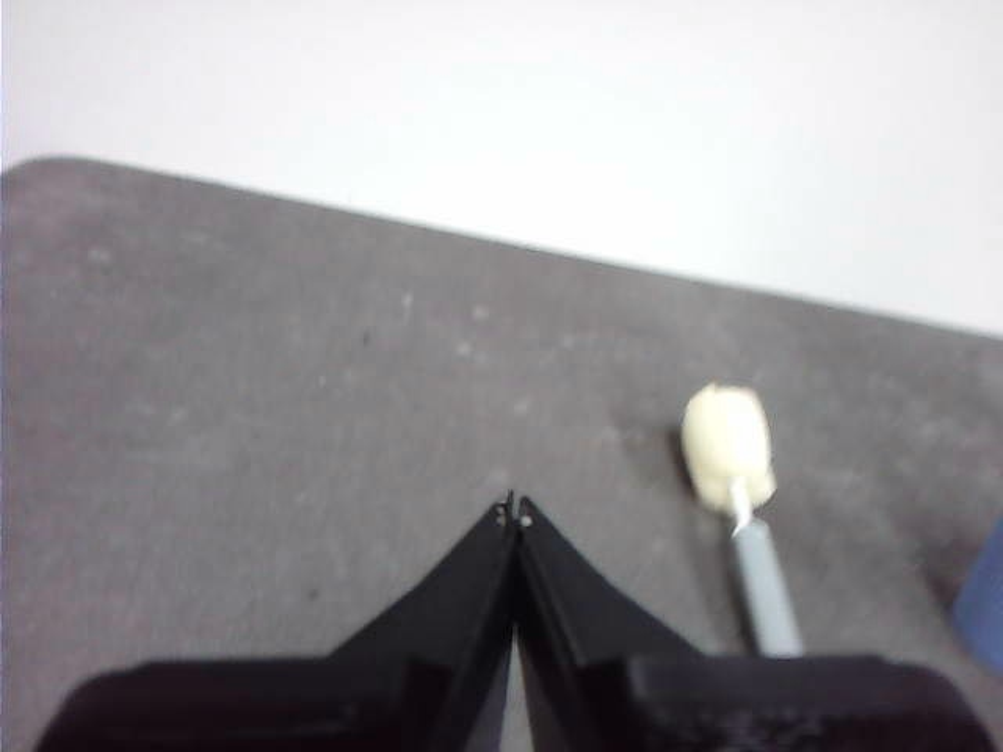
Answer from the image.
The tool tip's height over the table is 17.7 cm.
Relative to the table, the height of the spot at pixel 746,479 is 3.5 cm.
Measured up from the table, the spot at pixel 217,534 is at 0.0 cm.
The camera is 26.5 cm above the table.
